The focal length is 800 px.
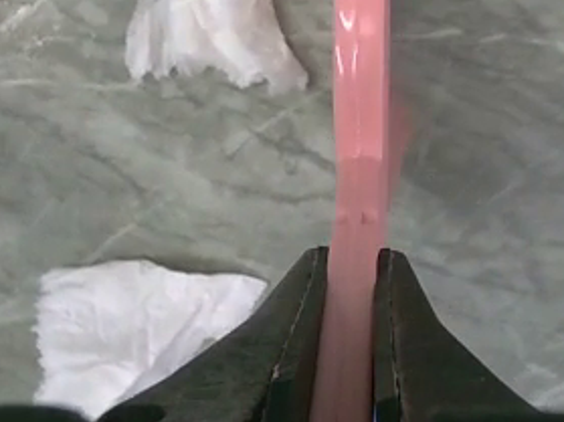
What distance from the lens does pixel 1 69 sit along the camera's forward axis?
0.27 metres

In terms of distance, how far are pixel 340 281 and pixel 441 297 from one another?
0.18 m

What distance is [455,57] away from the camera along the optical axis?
260 mm

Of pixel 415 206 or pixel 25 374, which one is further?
pixel 25 374

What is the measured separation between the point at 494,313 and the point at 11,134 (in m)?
0.18

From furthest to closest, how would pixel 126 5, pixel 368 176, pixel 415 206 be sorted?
pixel 415 206 > pixel 126 5 > pixel 368 176

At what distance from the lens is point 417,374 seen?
0.09 meters

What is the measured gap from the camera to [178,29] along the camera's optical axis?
25.7 cm

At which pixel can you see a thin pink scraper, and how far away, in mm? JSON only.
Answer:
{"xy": [360, 31], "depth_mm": 143}

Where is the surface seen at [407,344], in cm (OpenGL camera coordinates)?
(1.6, -1.6, -9.8)

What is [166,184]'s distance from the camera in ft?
0.92

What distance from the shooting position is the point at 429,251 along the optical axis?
28.7 centimetres

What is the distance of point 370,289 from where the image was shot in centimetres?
12.2

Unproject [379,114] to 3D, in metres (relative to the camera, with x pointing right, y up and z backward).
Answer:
(0.018, 0.018, -0.146)

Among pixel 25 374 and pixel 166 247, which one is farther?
pixel 25 374

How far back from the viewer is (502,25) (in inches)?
10.06

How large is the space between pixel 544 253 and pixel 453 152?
0.05m

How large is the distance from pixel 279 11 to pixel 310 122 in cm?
3.8
